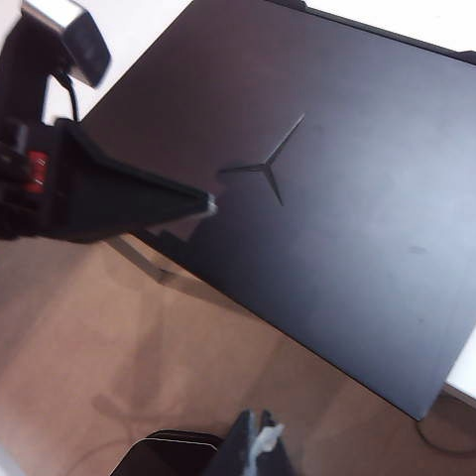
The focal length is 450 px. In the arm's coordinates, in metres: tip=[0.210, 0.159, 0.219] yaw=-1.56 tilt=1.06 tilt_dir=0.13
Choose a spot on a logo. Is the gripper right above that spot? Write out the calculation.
Logo: pixel (269, 169)
Going straight down, the gripper lands at: (344, 454)
Error right in the image ~ -0.051 m
Error up in the image ~ 0.194 m
Image right, in the arm's axes = (cos(yaw), sin(yaw)) = (cos(-1.56), sin(-1.56)) = (0.011, -1.000)
Image up, in the arm's axes = (-sin(yaw), cos(yaw)) = (1.000, 0.011)
Move = error right * image right + error up * image up = -0.051 * (0.011, -1.000) + 0.194 * (1.000, 0.011) = (0.193, 0.053) m
Goal = tip + move = (0.210, 0.159) + (0.193, 0.053) = (0.403, 0.212) m
Distance to move = sqrt(0.193**2 + 0.053**2) = 0.200 m
Lined up (within 0.02 m)? 0.200 >= 0.02, so no
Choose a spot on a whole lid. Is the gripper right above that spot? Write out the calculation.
Whole lid: pixel (368, 209)
Going straight down, the gripper lands at: (344, 454)
Error right in the image ~ 0.022 m
Error up in the image ~ 0.148 m
Image right, in the arm's axes = (cos(yaw), sin(yaw)) = (cos(-1.56), sin(-1.56)) = (0.011, -1.000)
Image up, in the arm's axes = (-sin(yaw), cos(yaw)) = (1.000, 0.011)
Move = error right * image right + error up * image up = 0.022 * (0.011, -1.000) + 0.148 * (1.000, 0.011) = (0.148, -0.020) m
Goal = tip + move = (0.210, 0.159) + (0.148, -0.020) = (0.358, 0.139) m
Distance to move = sqrt(0.148**2 + (-0.020)**2) = 0.149 m
Lined up (within 0.02 m)? 0.149 >= 0.02, so no
